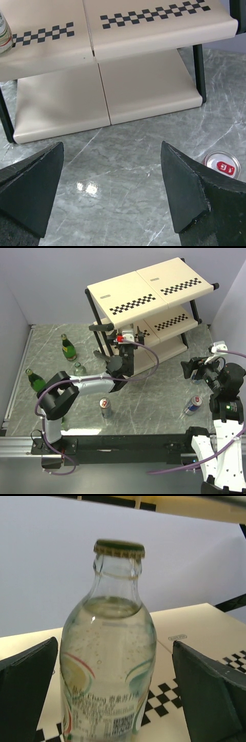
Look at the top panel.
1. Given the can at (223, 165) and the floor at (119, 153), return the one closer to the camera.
The can
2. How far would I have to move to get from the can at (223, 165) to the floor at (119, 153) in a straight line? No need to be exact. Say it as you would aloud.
Eight inches
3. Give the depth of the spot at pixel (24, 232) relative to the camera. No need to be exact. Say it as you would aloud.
Three inches
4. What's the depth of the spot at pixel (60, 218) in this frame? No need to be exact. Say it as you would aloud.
Sixteen inches
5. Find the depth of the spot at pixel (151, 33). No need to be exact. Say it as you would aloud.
Twelve inches
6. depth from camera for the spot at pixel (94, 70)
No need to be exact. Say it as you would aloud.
Twenty-two inches
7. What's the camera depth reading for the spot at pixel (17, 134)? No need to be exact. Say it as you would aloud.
Eighteen inches
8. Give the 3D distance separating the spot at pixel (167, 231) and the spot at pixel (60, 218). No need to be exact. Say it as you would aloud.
Eight inches
